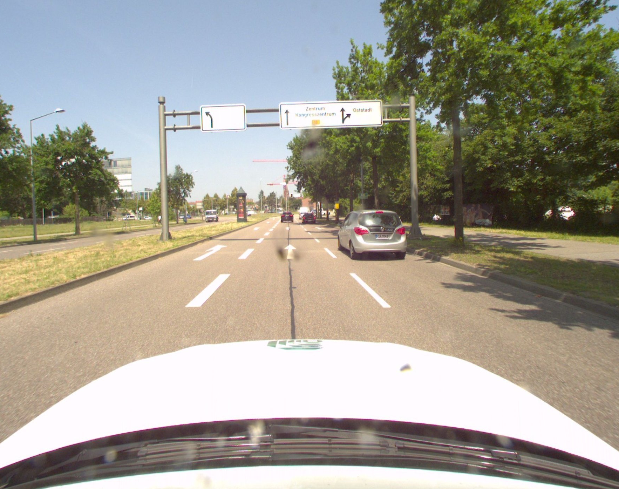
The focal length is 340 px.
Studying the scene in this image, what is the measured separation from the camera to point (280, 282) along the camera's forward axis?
7495 millimetres

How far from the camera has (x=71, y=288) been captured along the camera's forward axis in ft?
22.6

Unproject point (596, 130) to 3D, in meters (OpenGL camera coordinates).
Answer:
(12.24, 4.86, -14.92)

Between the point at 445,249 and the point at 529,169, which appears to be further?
the point at 529,169

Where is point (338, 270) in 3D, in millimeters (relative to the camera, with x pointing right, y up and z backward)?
(710, -641, -8926)

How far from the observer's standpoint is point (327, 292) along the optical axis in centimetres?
665

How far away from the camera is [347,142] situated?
19.1 meters

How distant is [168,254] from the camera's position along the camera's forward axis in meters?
12.5

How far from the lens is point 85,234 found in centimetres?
3570

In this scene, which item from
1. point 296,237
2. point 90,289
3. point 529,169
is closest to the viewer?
point 90,289

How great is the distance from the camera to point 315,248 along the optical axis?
14164 mm

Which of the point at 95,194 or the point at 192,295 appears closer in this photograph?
the point at 192,295

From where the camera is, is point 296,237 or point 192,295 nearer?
point 192,295

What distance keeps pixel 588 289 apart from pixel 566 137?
14391mm

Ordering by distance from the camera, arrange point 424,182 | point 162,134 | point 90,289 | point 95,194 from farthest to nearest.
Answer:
1. point 95,194
2. point 424,182
3. point 162,134
4. point 90,289

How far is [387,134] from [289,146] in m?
23.3

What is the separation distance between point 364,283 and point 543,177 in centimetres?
1789

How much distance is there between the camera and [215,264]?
32.7 ft

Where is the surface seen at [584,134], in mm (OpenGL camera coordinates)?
(13141, 5271, -16678)

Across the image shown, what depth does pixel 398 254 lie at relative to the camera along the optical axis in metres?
10.8

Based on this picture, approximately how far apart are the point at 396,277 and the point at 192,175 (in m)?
61.2

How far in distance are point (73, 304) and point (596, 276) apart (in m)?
10.0

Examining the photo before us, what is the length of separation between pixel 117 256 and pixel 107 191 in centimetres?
2835
